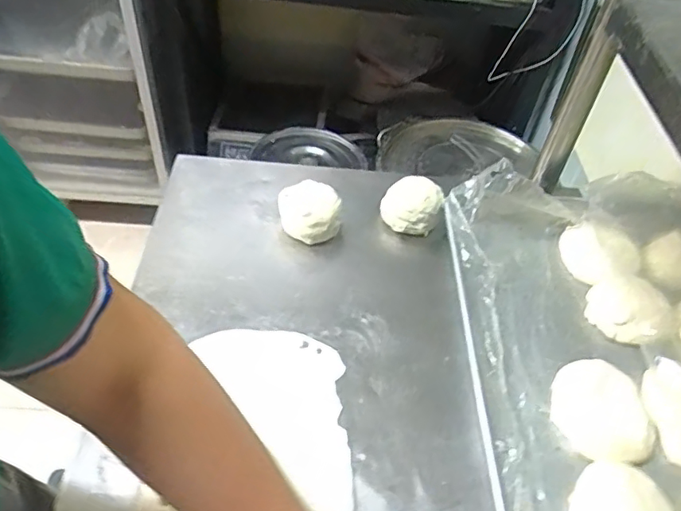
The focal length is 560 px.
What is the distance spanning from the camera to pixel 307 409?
21.85 inches

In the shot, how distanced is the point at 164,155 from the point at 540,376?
131.2cm

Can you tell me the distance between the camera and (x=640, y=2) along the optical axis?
0.58m

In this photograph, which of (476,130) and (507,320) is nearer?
(507,320)

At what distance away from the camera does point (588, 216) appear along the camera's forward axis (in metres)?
0.72

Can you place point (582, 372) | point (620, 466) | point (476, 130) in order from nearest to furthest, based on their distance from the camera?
1. point (620, 466)
2. point (582, 372)
3. point (476, 130)

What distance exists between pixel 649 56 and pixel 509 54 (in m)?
0.92

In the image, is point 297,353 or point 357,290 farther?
point 357,290

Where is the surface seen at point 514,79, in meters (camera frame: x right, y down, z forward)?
(0.445, -0.448, 1.410)

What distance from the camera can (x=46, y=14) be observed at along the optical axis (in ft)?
4.68

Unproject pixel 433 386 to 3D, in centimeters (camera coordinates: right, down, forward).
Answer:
(9.7, 13.6, 57.9)

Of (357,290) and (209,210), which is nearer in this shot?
(357,290)

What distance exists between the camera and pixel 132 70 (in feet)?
4.74

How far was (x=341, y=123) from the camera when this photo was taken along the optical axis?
2029 millimetres

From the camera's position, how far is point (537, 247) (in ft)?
2.37

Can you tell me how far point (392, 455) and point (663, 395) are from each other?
302 millimetres

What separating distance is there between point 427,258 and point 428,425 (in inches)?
9.06

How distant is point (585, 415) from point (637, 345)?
12.5 centimetres

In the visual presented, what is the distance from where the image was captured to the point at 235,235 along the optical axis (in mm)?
723

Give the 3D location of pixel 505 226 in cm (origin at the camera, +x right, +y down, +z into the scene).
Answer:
(21.4, -3.7, 71.3)

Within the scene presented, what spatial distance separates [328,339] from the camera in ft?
1.99

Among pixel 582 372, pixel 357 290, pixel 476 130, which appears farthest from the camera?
pixel 476 130

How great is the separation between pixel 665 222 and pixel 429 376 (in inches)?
16.34
